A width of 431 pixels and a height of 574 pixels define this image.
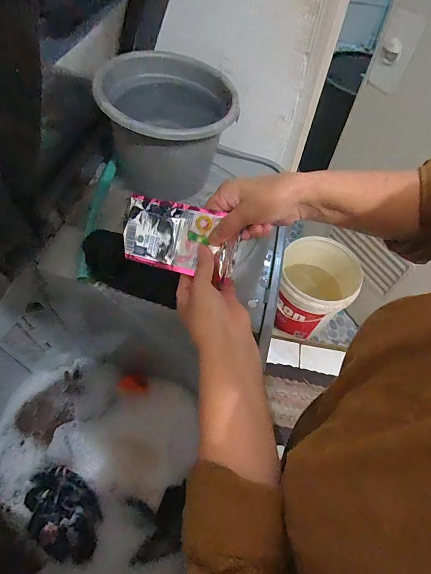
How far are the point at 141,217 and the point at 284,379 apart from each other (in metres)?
1.04

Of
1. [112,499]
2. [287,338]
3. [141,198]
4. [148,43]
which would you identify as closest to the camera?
[141,198]

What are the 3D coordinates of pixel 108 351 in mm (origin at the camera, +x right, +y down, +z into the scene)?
(-209, 126, 643)

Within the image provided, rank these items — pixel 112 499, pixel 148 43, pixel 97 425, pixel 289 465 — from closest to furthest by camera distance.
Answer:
pixel 289 465
pixel 148 43
pixel 112 499
pixel 97 425

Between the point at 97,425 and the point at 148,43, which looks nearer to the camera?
the point at 148,43

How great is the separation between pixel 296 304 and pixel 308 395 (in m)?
0.34

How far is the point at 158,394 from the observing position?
67.0 centimetres

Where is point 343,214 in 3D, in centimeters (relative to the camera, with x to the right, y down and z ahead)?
(13.0, -7.4, 33.6)

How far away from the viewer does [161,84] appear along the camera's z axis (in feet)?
1.61

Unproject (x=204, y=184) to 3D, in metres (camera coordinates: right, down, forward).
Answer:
(-0.018, -0.179, 0.572)

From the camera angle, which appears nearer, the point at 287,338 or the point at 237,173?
the point at 237,173

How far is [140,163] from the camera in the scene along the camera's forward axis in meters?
0.54

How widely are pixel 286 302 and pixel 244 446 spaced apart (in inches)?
40.68

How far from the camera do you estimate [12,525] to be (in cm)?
56.2

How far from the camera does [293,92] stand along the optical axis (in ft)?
1.82

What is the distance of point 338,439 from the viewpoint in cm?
22.2

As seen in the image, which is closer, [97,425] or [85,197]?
[85,197]

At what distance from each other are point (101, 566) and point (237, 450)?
0.46m

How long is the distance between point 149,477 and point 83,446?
133 millimetres

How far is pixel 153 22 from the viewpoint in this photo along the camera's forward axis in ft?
1.41

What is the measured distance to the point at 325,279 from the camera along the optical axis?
1.38 m

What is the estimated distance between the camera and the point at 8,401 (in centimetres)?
63.6

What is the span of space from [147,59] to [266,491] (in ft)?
1.77
